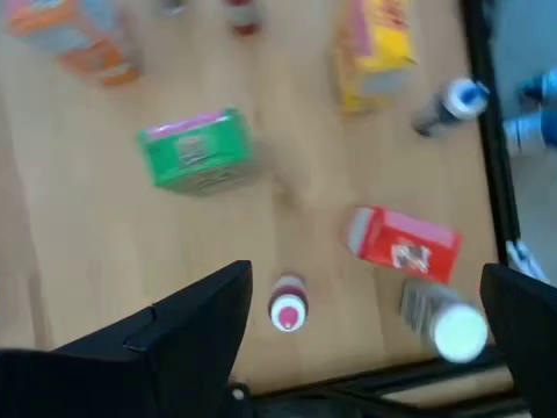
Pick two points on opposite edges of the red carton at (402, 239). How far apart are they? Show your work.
Real size ≈ 3.9 cm
Edge pixels: (394, 267), (409, 217)
Apparent size = √((409 - 394)² + (267 - 217)²) = 52 px
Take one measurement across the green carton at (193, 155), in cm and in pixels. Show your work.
Real size ≈ 7.2 cm
Edge pixels: (148, 168), (249, 140)
Apparent size = √((249 - 148)² + (168 - 140)²) = 105 px
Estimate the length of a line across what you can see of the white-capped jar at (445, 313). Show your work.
Real size ≈ 4.7 cm
Edge pixels: (423, 338), (460, 297)
Apparent size = √((460 - 423)² + (338 - 297)²) = 55 px
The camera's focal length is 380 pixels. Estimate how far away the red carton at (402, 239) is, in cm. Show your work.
Depth = focal length × real size / apparent size = 380 × 3.9 / 52 = 28.5 cm
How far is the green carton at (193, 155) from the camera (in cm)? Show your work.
Depth = focal length × real size / apparent size = 380 × 7.2 / 105 = 26.1 cm
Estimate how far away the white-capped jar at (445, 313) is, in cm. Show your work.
Depth = focal length × real size / apparent size = 380 × 4.7 / 55 = 32.5 cm
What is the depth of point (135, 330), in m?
0.065
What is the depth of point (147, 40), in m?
0.373
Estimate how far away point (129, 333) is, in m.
0.064
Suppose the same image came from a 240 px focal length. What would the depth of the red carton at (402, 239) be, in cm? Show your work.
Depth = focal length × real size / apparent size = 240 × 3.9 / 52 = 18.0 cm
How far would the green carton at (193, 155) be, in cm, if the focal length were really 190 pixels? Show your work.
Depth = focal length × real size / apparent size = 190 × 7.2 / 105 = 13.0 cm
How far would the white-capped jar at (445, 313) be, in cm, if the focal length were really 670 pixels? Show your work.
Depth = focal length × real size / apparent size = 670 × 4.7 / 55 = 57.3 cm
